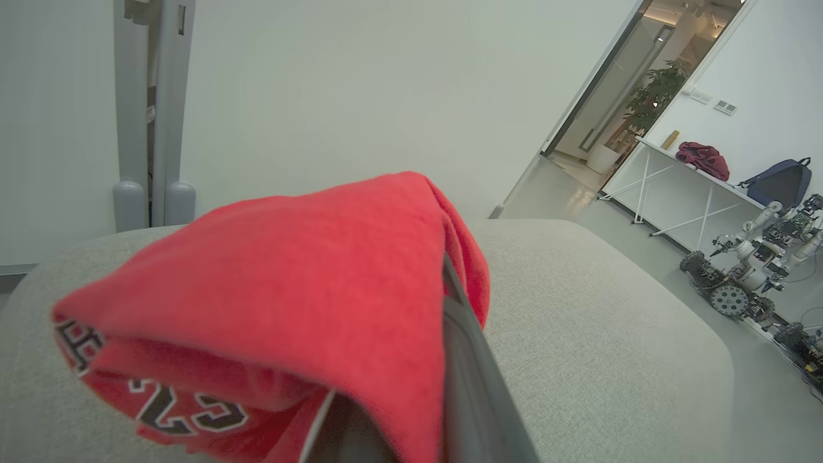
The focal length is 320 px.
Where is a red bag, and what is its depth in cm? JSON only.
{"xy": [703, 159], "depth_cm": 272.9}
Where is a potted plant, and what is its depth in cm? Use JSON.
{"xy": [656, 96], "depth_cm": 346.0}
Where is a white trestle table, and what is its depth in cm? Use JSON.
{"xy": [645, 183], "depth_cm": 314.9}
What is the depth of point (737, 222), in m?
2.54
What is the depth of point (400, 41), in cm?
55.2
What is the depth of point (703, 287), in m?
2.19
